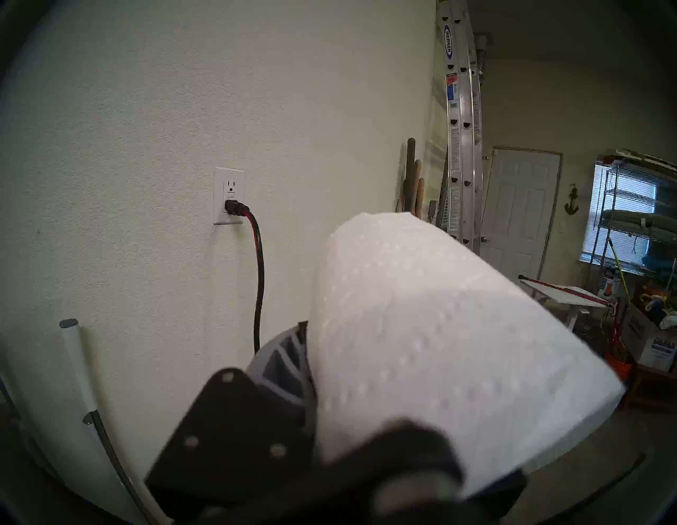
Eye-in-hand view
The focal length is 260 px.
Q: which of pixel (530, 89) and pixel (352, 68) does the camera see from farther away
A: pixel (530, 89)
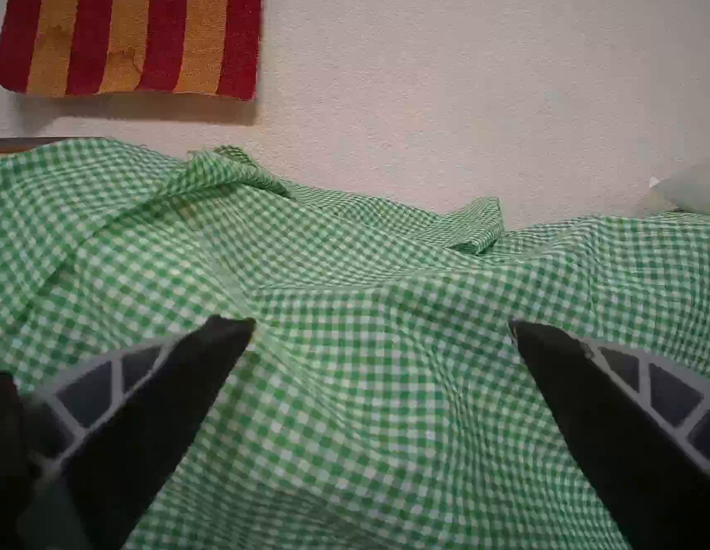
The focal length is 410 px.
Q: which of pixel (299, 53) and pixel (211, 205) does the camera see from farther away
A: pixel (299, 53)
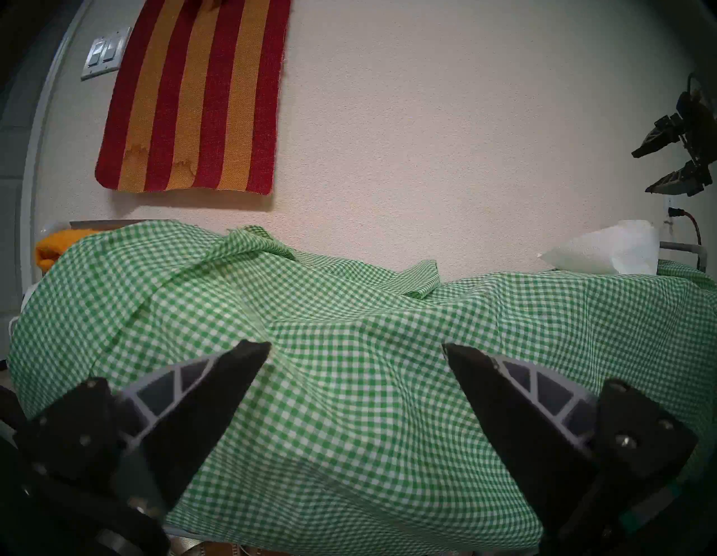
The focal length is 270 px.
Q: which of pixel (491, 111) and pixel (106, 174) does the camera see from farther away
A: pixel (491, 111)
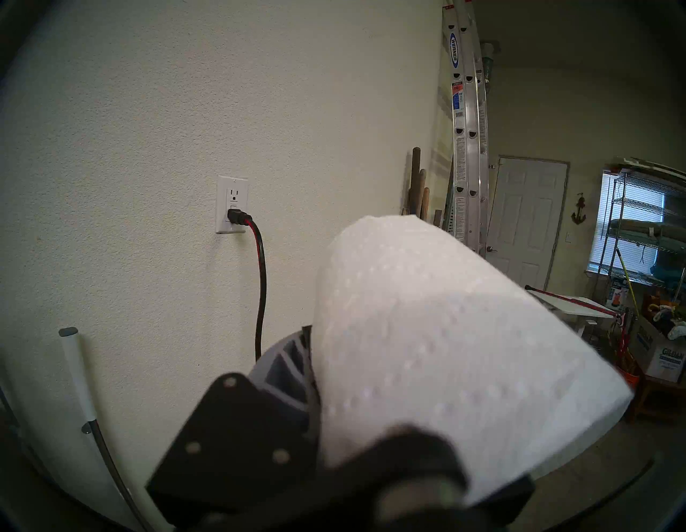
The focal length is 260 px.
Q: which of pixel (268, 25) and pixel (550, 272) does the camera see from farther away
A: pixel (550, 272)
